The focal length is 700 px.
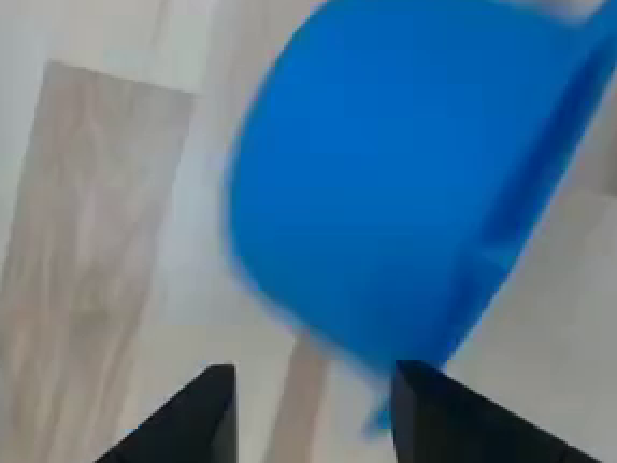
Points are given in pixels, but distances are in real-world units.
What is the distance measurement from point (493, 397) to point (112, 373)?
0.349 feet

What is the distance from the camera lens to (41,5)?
7.84 inches

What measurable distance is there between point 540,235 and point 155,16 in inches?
4.67

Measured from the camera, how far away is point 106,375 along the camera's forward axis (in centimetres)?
19.9

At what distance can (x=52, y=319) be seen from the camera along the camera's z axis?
20.1 centimetres

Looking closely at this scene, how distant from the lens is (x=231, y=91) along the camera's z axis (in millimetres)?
192

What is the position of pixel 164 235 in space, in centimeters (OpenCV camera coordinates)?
(-4.1, 0.1, 19.5)

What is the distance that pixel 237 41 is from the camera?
19.1 centimetres

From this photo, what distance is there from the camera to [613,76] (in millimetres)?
176

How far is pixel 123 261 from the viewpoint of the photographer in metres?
0.197

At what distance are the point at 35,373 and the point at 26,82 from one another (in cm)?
8.6

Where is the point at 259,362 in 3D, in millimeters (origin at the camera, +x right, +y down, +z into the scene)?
(-14, 37, 192)

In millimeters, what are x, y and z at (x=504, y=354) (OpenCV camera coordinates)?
(50, 32, 183)

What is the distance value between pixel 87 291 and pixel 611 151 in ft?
0.476

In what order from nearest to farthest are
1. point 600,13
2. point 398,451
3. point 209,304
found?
1. point 398,451
2. point 600,13
3. point 209,304

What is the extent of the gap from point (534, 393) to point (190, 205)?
0.341 feet

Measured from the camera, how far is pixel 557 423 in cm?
18.1

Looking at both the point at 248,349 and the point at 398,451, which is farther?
the point at 248,349

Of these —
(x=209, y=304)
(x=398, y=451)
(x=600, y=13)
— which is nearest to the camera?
(x=398, y=451)

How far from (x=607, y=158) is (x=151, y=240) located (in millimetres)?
121

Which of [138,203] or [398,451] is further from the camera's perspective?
[138,203]

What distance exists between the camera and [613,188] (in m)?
0.178
